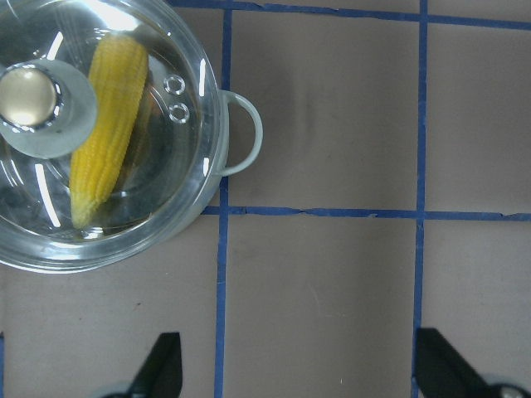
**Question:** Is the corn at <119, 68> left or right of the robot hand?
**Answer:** Left, no doubt.

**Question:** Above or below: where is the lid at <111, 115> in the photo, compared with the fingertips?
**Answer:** The lid at <111, 115> appears above the fingertips in the photo.

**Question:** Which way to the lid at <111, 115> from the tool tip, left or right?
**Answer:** left

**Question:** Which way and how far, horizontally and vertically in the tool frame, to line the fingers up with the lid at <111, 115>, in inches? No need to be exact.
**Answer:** The gripper should go 6in left and 5in up.

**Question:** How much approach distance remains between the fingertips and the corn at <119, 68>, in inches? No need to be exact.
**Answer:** It's 8in.

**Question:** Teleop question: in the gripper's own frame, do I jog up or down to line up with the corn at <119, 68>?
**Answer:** The gripper should go up.

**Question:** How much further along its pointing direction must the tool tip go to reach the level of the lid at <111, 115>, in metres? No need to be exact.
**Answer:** Roughly 0.20m.

